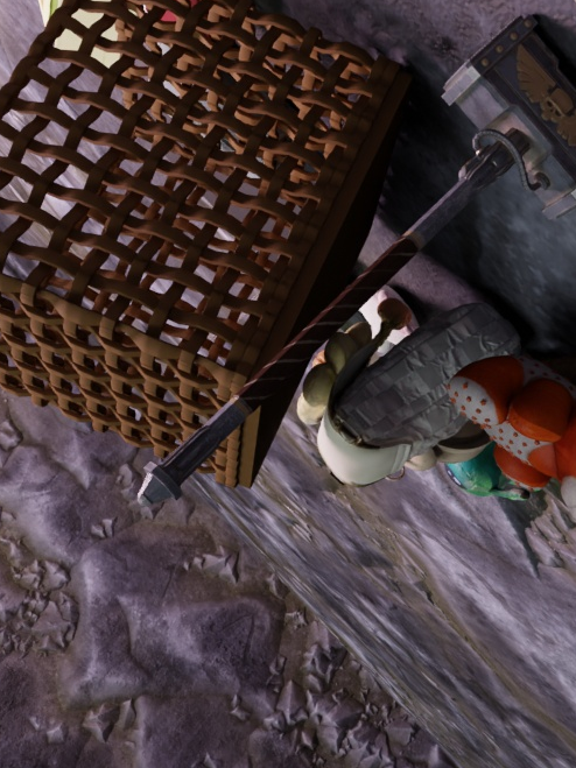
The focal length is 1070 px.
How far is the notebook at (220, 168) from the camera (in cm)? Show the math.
Edges: (216, 43), (216, 242)
Actual size ~ 18.8 cm
Size in the image = 242 - 43 = 199 px
Distance from the camera = focal length * actual size / size in the image = 1070 * 18.8 / 199 = 101.1 cm
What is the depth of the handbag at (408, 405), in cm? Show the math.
Edges: (315, 441), (519, 337)
Actual size ~ 18.1 cm
Size in the image = sqrt((519 - 315)**2 + (441 - 337)**2) = 229 px
Distance from the camera = focal length * actual size / size in the image = 1070 * 18.1 / 229 = 84.6 cm
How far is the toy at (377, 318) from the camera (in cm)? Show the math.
Edges: (372, 295), (402, 339)
Actual size ~ 4.8 cm
Size in the image = sqrt((402 - 372)**2 + (339 - 295)**2) = 53 px
Distance from the camera = focal length * actual size / size in the image = 1070 * 4.8 / 53 = 96.9 cm
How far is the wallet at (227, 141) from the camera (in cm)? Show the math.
Edges: (157, 42), (311, 169)
Actual size ~ 16.3 cm
Size in the image = sqrt((311 - 157)**2 + (169 - 42)**2) = 200 px
Distance from the camera = focal length * actual size / size in the image = 1070 * 16.3 / 200 = 87.2 cm
